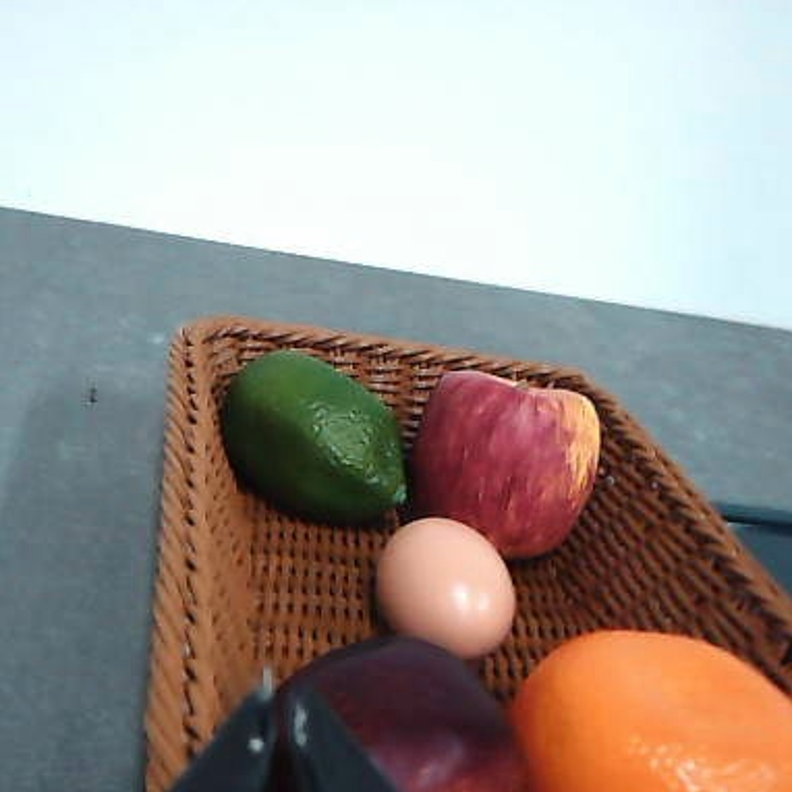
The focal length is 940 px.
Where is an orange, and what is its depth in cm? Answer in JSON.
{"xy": [670, 768], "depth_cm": 21.8}
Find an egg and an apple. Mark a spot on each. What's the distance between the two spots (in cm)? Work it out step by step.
Egg: pixel (444, 585), depth ≈ 30.1 cm
Apple: pixel (506, 459), depth ≈ 34.4 cm
Offset across the image ≈ 5.1 cm
Depth offset = 34.4 - 30.1 = 4.3 cm
Straight-line distance = sqrt(offset across the image^2 + depth offset^2) = sqrt(5.1^2 + 4.3^2) = 6.7 cm
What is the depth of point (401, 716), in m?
0.210
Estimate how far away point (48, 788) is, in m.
0.261
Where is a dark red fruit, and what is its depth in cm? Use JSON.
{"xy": [428, 741], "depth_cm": 20.7}
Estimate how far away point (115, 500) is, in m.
0.390
